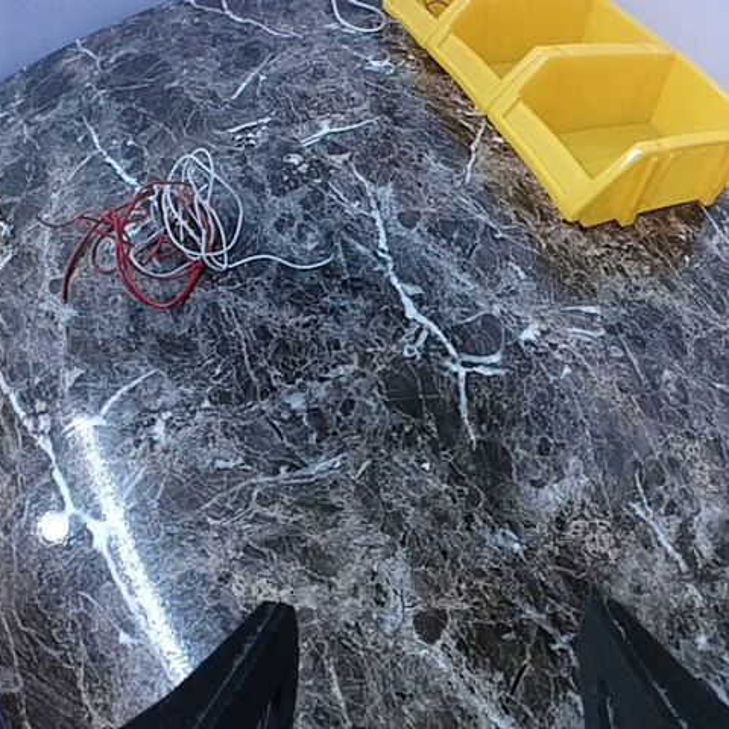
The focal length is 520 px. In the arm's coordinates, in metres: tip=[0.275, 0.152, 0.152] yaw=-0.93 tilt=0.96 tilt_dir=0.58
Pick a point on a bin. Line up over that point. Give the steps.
Bin: at (621, 160)
Where the gripper would land: (414, 631)
Offset right in the image ~ 0.116 m
Offset up in the image ~ 0.246 m
Image right, in the arm's axes = (cos(yaw), sin(yaw)) = (cos(-0.93), sin(-0.93)) = (0.598, -0.802)
Image up, in the arm's axes = (-sin(yaw), cos(yaw)) = (0.802, 0.598)
Move = offset right * image right + offset up * image up = 0.116 * (0.598, -0.802) + 0.246 * (0.802, 0.598) = (0.267, 0.054) m
Target = tip + move = (0.275, 0.152) + (0.267, 0.054) = (0.542, 0.206) m
Distance to move = sqrt(0.267**2 + 0.054**2) = 0.272 m
Lined up before moving (within 0.02 m)? 0.272 >= 0.02, so no
